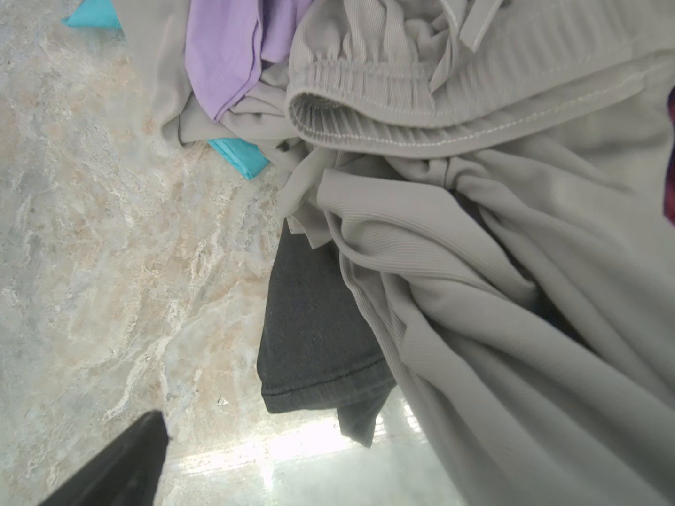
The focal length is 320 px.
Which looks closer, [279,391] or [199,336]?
[279,391]

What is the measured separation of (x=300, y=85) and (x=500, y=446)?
162 millimetres

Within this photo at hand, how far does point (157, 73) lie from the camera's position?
0.765 feet

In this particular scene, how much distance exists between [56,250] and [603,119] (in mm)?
396

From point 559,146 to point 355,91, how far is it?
9.5 cm

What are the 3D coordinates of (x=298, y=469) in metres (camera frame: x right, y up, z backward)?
(-0.033, -0.162, -0.254)

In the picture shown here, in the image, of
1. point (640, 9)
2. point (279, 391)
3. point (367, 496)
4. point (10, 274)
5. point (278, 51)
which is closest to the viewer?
point (640, 9)

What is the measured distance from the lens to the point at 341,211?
0.145 meters

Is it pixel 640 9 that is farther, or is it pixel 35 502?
pixel 35 502

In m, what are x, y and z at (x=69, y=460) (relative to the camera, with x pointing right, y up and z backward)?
(-0.238, -0.172, -0.264)

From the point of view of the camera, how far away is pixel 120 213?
266 millimetres

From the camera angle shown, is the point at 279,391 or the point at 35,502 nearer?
the point at 279,391

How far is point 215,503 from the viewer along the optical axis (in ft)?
0.842

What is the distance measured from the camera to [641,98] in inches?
5.56

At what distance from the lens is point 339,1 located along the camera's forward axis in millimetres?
178

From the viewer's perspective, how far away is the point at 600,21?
124mm

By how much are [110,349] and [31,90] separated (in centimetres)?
24.0

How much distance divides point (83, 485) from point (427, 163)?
16.6cm

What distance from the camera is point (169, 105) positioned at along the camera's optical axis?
242 millimetres

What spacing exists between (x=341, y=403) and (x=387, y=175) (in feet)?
0.467

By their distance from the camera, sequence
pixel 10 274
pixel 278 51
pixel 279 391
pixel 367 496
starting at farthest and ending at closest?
1. pixel 10 274
2. pixel 367 496
3. pixel 279 391
4. pixel 278 51

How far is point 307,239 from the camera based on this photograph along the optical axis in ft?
0.700

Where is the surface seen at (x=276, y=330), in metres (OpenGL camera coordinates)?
(-0.044, -0.052, -0.222)
